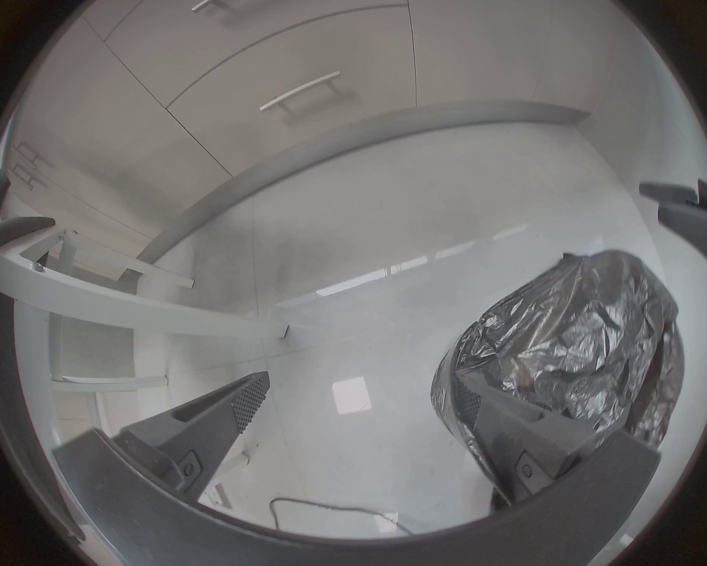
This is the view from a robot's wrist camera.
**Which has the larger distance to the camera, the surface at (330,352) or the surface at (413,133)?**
the surface at (413,133)

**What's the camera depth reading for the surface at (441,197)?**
around 36.4 cm

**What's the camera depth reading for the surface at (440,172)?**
around 38.3 cm

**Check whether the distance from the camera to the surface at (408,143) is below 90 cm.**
yes

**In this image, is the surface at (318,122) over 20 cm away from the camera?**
yes

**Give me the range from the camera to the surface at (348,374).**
around 31.2 cm

